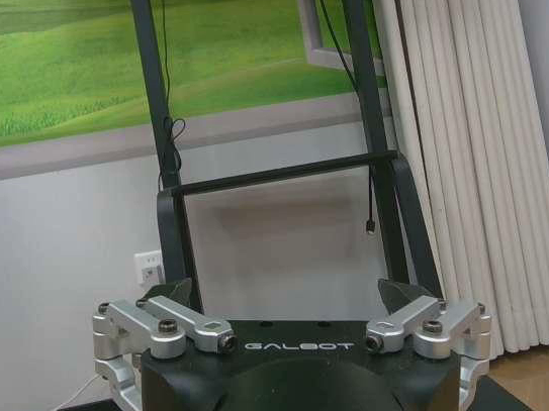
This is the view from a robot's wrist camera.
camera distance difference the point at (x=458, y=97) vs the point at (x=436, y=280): 17.6 centimetres
